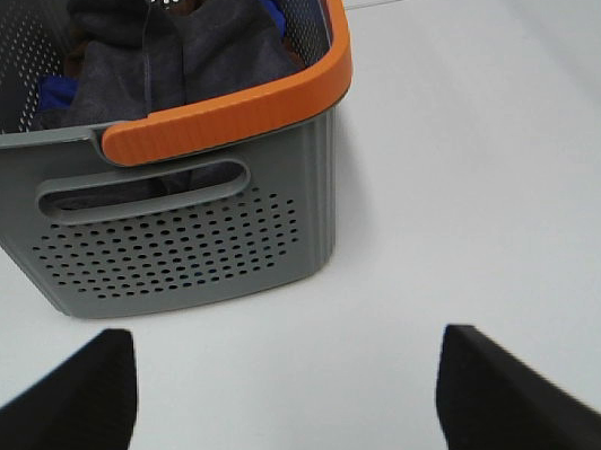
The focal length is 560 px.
How far forward must the end effector still travel before its fingertips draw level with the towel at 151,53 (m)? A rough figure will do. Tell me briefly.
Something like 0.42 metres.
Does the towel at 151,53 appear on the right-hand side relative to the gripper? True or false?
False.
Along the tool's up/down axis, how far is the towel at 151,53 from the gripper's pointing line (m)? A rough figure will do. Tell me briefly.
Just 0.03 metres up.
